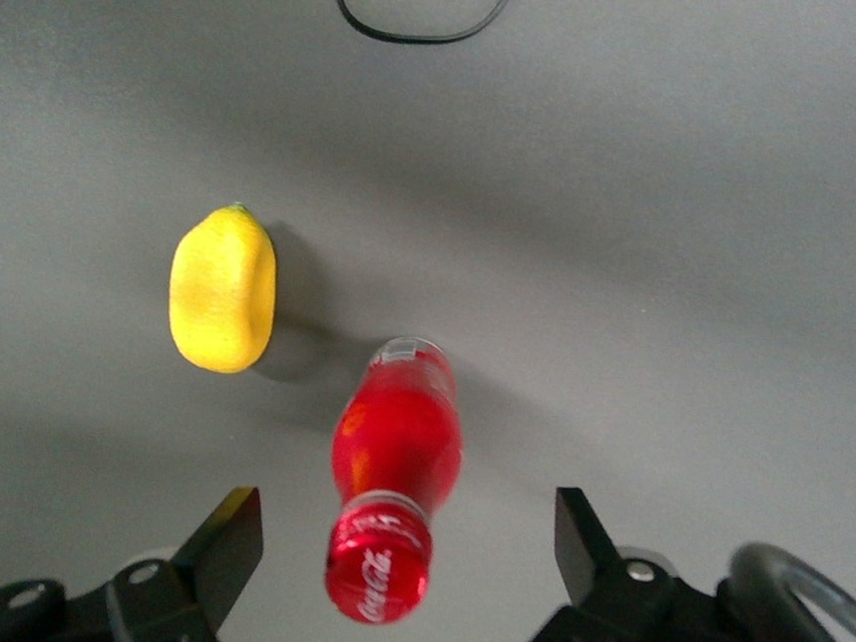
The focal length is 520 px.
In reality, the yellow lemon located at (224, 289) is 5.0cm wide.
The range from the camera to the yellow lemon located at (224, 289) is 24.1cm.
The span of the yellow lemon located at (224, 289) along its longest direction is 8.2cm.
